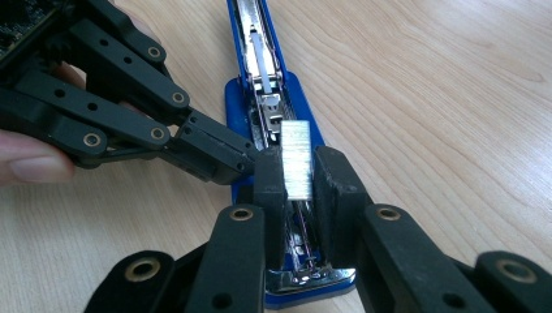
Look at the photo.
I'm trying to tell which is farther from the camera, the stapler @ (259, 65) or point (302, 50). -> Point (302, 50)
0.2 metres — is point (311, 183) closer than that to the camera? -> Yes
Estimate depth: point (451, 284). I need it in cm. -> 4.8 centimetres
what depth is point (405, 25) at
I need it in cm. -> 22.6 centimetres
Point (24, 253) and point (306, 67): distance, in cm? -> 19.6 centimetres
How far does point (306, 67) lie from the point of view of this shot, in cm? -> 20.3 centimetres
